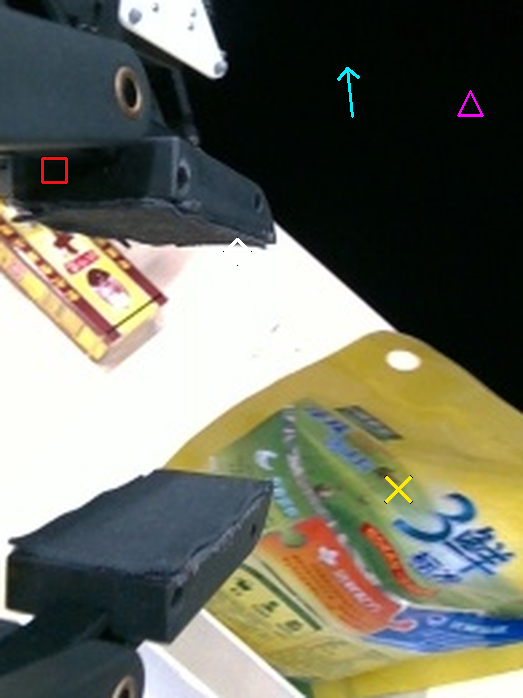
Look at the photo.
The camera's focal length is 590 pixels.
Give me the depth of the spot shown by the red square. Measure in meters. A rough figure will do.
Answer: Roughly 0.07m from the viewpoint.
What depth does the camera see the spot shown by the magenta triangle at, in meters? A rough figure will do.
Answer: Depth: 0.90m.
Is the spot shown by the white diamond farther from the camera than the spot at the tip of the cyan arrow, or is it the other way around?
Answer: The spot at the tip of the cyan arrow is further.
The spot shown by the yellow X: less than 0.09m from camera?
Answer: No
